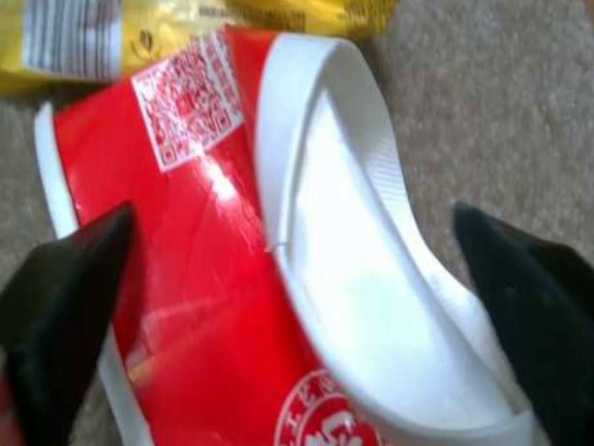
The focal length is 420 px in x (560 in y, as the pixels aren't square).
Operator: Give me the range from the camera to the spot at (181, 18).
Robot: approximately 16.4 cm
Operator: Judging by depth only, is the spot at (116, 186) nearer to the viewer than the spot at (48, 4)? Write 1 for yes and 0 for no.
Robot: 1
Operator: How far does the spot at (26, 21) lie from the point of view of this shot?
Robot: approximately 15.1 cm
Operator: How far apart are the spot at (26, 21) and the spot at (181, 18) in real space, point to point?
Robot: approximately 6.0 cm
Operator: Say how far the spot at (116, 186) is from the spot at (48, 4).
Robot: approximately 7.7 cm
